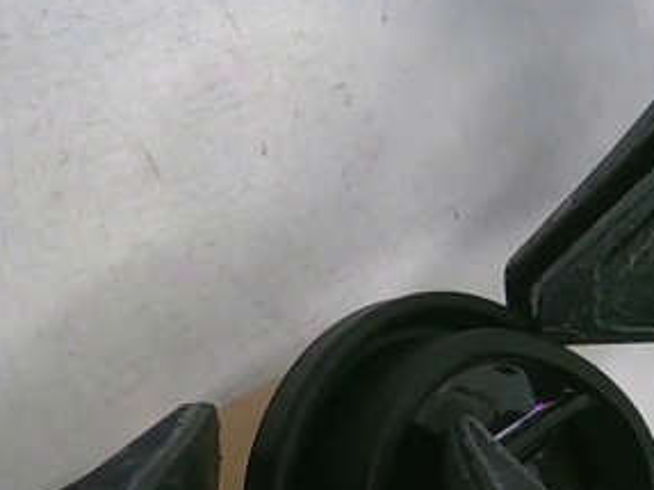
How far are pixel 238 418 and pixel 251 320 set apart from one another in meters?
0.029

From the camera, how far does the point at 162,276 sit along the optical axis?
0.241 meters

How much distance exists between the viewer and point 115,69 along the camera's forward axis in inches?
9.80

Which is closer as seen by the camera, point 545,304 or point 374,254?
point 545,304

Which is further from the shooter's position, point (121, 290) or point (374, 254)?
point (374, 254)

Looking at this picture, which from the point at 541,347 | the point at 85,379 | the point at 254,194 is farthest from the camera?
the point at 254,194

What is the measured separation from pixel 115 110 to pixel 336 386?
4.96 inches

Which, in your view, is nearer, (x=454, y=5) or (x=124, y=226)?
(x=124, y=226)

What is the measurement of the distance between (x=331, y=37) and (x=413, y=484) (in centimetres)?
18.1

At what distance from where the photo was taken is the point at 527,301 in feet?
0.656

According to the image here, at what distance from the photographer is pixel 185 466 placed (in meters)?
0.124

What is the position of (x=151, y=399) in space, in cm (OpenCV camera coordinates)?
(-4.5, 4.0, 23.1)

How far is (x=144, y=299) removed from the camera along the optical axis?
0.237 meters

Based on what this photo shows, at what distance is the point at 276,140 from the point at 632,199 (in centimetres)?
12.3

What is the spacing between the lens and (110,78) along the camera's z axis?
0.811 ft

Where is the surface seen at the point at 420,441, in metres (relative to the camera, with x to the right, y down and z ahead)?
(0.016, 0.033, 0.146)

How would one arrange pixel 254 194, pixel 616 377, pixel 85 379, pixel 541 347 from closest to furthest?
pixel 541 347 → pixel 85 379 → pixel 254 194 → pixel 616 377

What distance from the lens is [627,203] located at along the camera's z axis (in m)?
0.175

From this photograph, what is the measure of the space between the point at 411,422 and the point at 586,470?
0.142ft

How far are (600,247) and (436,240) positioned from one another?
0.121 metres

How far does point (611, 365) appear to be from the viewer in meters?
0.323

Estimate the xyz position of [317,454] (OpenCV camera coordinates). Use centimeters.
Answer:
(-0.1, 3.4, 14.5)

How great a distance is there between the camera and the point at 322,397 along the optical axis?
0.488 ft
